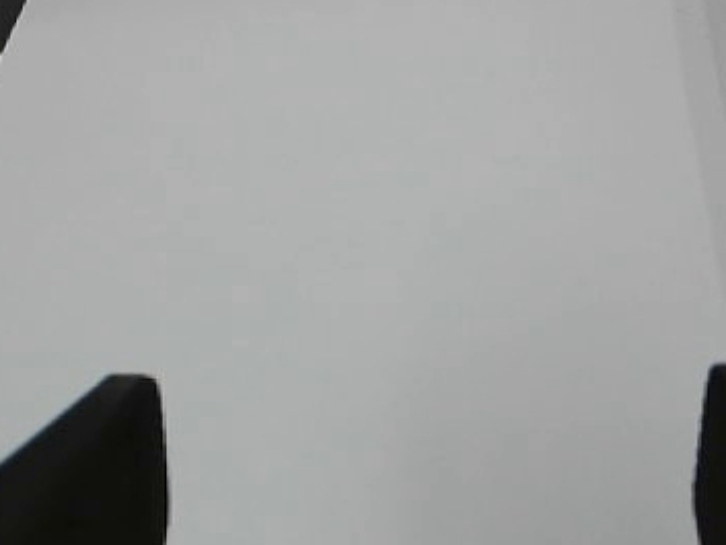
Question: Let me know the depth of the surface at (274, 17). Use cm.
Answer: 56.6 cm from the camera.

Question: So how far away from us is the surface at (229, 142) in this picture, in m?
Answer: 0.508 m from the camera.

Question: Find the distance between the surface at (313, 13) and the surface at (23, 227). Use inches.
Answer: Looks like 7.7 in.

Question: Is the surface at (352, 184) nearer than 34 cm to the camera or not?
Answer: no

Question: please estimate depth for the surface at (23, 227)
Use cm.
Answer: About 48.7 cm.

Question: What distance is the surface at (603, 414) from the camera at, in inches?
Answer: Close to 15.7 in.

